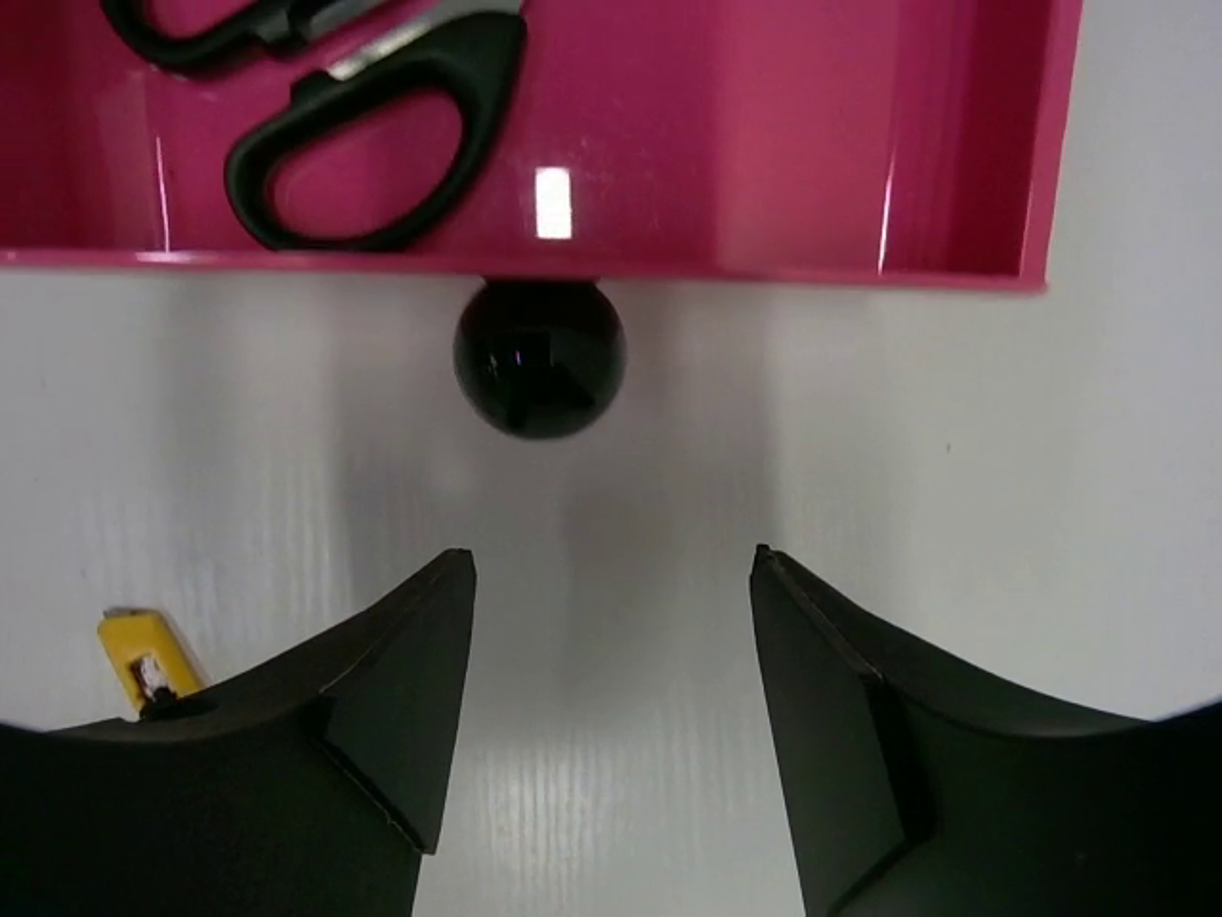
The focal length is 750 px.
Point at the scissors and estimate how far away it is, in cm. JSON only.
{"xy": [461, 48], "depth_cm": 13.7}
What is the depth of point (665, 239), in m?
0.15
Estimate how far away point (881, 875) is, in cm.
7.9
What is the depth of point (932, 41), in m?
0.15
